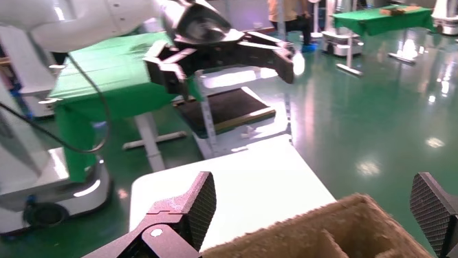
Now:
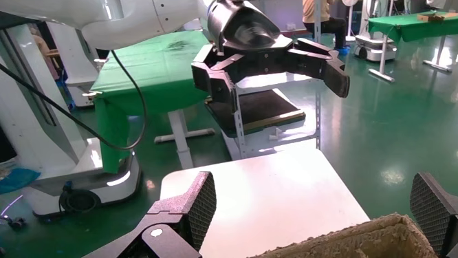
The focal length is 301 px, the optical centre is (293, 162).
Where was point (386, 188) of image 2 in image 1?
[359, 178]
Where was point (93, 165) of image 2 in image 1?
[57, 176]
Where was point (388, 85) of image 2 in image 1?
[357, 79]
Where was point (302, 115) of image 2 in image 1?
[273, 112]
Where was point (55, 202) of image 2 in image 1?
[18, 218]
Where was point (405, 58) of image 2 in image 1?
[372, 52]
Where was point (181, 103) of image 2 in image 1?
[146, 106]
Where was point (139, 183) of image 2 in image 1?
[109, 191]
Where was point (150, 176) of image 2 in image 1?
[121, 183]
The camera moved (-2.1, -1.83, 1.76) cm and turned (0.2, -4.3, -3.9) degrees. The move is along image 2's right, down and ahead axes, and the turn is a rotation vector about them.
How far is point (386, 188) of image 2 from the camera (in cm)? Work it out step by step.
Same point in image 1: (359, 178)
Lens distortion: small
With the camera's turn undone = (359, 178) rotated by (-0.2, 4.3, 3.9) degrees = (382, 185)
Shift in x = 382 - 386 = -4 px, too small to triangulate
Depth: about 204.6 cm
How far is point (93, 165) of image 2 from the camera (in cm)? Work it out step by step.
Same point in image 1: (57, 176)
Lens distortion: small
With the camera's turn undone = (57, 176) rotated by (-0.2, 4.3, 3.9) degrees = (91, 162)
Shift in y = 162 - 165 = -3 px, too small to triangulate
Depth: about 181.8 cm
